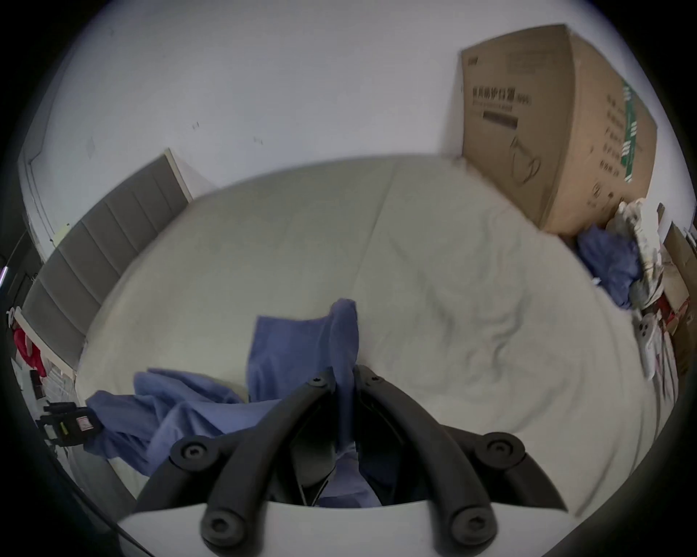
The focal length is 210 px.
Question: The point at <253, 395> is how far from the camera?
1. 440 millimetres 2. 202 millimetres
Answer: 2

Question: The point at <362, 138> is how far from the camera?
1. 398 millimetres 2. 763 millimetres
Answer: 2

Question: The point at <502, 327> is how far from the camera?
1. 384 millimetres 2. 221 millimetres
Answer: 2

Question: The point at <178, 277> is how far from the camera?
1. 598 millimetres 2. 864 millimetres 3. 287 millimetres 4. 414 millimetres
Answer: 4

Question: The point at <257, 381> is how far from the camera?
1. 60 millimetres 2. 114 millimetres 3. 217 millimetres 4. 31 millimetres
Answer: 3

